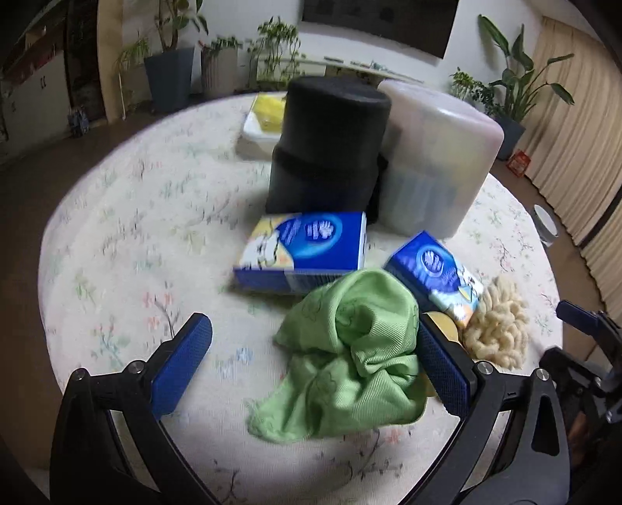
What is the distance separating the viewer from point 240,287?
152mm

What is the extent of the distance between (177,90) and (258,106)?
1.683m

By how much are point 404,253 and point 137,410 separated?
0.167m

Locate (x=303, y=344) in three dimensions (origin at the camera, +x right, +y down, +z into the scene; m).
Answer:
(-0.003, 0.047, 0.110)

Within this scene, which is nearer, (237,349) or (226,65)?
(237,349)

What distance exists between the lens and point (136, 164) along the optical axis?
0.744 ft

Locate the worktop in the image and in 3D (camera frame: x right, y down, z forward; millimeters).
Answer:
(136, 241), at (-140, -6, 159)

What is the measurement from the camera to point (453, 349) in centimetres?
7.2

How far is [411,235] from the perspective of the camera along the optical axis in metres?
0.204

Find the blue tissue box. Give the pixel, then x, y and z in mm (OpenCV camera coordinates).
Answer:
[307, 249], at (-1, 0, 129)

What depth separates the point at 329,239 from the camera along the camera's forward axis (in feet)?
0.430

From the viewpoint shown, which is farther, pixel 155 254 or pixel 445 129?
pixel 155 254

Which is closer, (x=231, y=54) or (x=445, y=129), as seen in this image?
(x=445, y=129)

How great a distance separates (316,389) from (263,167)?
21.6 centimetres

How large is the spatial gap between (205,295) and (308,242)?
0.075 m

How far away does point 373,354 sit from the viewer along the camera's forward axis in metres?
0.082

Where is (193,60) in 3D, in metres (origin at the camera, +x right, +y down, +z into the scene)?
(-0.943, -1.535, 1.337)

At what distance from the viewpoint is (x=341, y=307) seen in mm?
95

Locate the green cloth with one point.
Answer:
(350,350)

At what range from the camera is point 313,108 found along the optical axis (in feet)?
0.379
